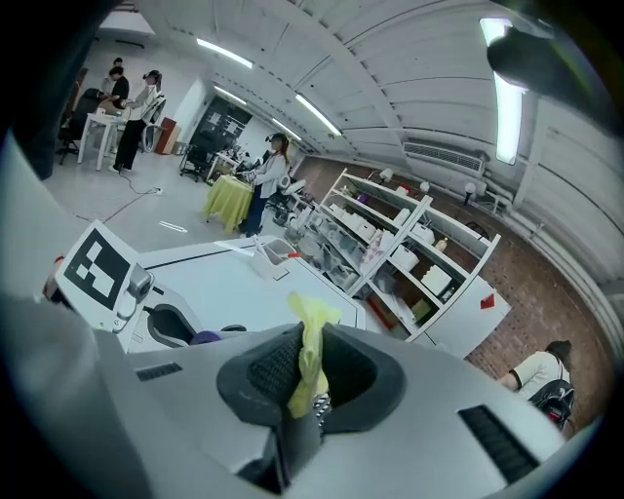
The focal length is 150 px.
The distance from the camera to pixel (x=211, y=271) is 13in.
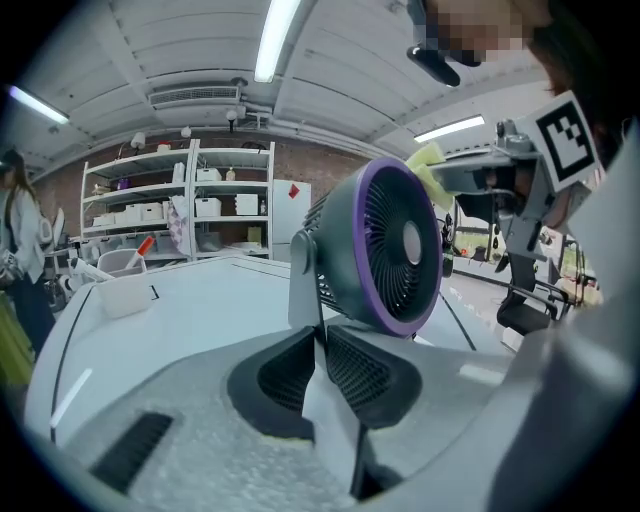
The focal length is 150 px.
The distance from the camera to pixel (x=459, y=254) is 118in.
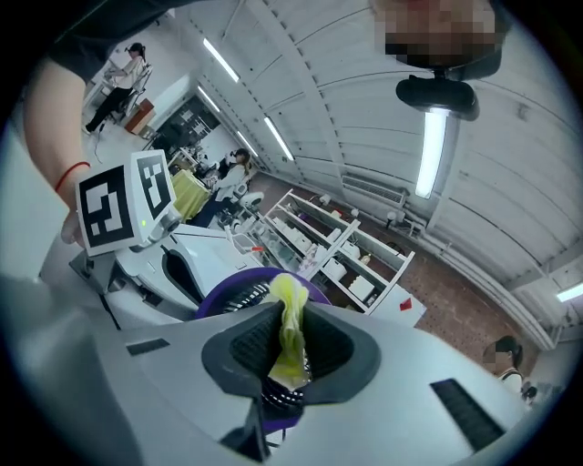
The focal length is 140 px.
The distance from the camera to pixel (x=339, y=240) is 84in.
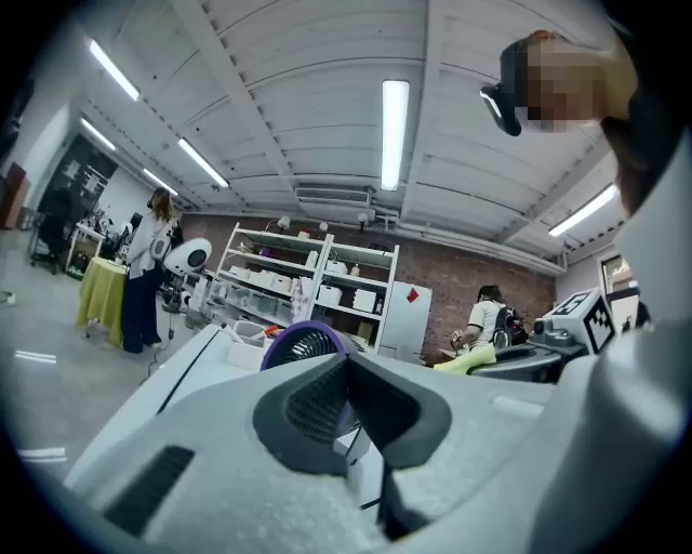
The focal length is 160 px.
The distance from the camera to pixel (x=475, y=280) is 98in.
